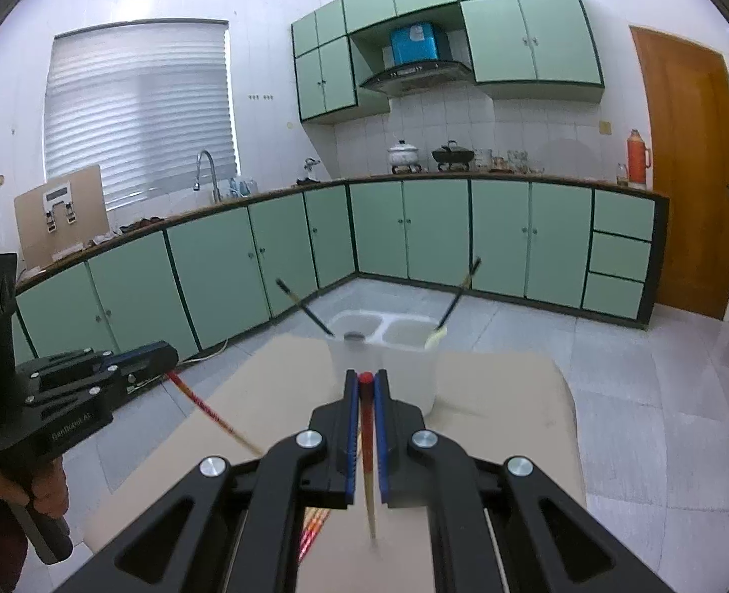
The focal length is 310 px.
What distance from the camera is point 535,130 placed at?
1653 millimetres

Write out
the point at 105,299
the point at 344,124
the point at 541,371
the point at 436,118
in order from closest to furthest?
the point at 541,371 → the point at 105,299 → the point at 436,118 → the point at 344,124

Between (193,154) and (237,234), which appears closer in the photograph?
(237,234)

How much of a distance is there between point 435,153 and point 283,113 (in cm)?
131.9

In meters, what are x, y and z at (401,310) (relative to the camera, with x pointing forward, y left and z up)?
(1.861, -0.227, -0.086)

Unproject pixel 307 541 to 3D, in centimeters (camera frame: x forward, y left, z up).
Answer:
(23.5, 5.9, -24.8)

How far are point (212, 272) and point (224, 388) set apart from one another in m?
1.168

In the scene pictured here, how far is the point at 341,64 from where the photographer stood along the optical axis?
6.109 ft

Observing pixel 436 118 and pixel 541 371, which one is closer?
pixel 541 371

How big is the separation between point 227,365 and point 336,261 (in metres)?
1.113

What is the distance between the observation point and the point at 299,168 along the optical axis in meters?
2.454

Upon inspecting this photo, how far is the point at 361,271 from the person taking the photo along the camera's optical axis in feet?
7.999

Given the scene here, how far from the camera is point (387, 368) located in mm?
381

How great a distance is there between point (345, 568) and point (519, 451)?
244 mm

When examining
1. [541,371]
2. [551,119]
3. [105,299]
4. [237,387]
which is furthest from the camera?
[551,119]

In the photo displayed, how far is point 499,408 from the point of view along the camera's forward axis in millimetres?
387

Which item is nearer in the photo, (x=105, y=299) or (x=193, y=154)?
(x=105, y=299)

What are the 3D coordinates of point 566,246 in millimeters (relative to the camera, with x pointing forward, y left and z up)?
(1410, -1107, 279)

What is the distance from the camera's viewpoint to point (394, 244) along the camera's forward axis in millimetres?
2153

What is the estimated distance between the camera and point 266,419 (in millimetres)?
420

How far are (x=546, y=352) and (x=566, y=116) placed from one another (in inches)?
61.75

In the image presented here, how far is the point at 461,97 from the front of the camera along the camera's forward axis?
6.145 ft

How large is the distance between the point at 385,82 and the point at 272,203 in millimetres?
1183
